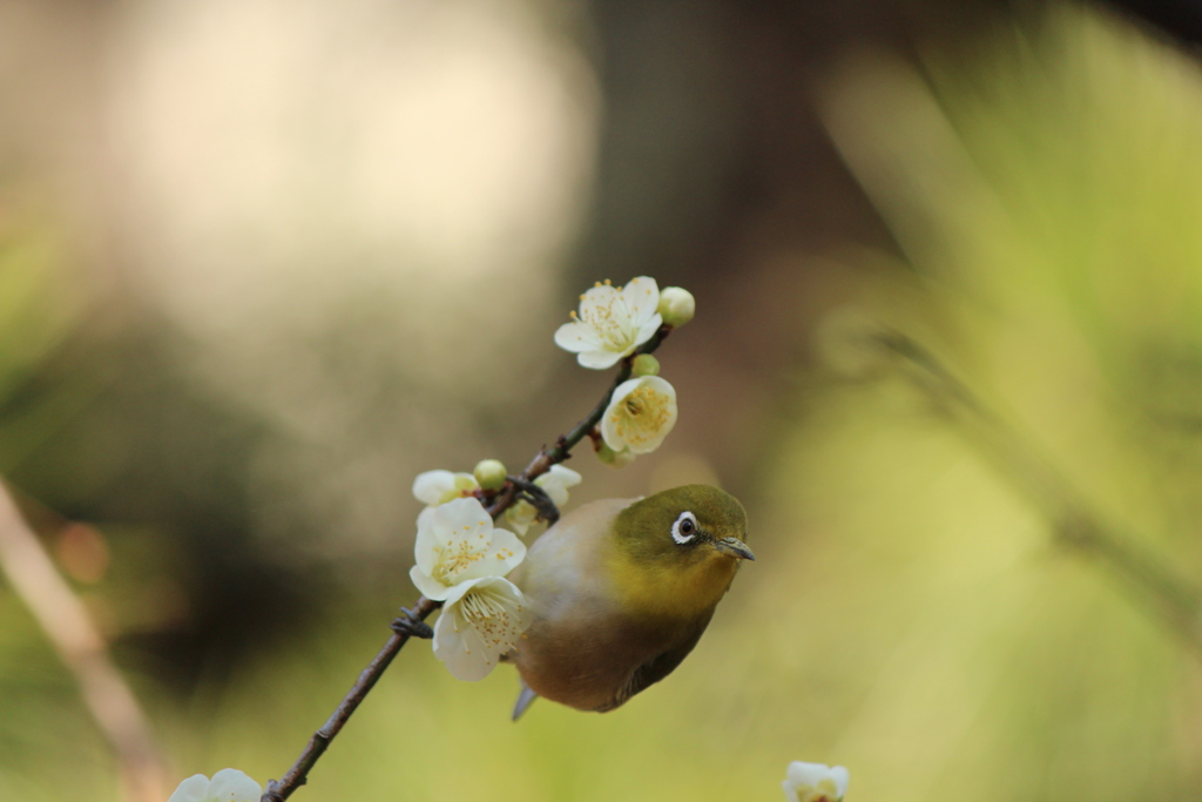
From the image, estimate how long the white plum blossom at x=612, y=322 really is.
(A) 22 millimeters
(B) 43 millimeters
(A)

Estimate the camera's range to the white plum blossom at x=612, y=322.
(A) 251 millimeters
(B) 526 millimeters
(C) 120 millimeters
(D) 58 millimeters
(A)

